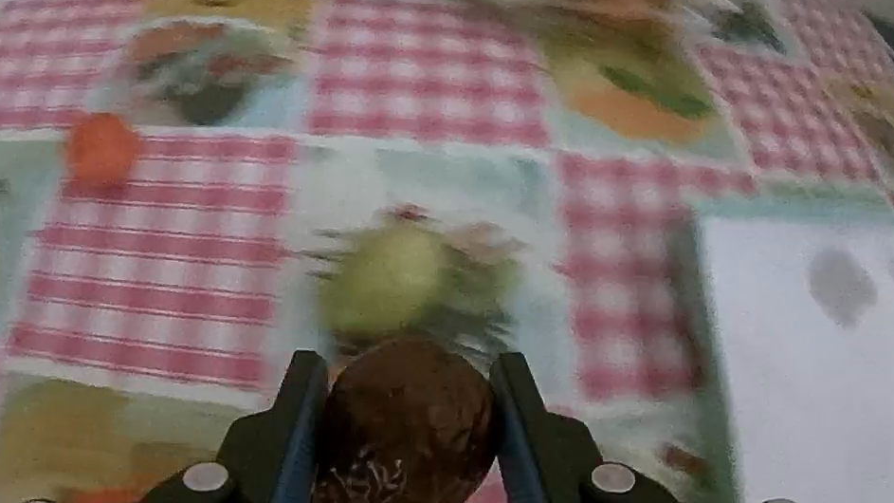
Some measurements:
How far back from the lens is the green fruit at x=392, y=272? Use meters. 0.211
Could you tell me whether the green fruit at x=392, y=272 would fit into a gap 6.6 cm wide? yes
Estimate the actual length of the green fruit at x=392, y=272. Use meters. 0.053
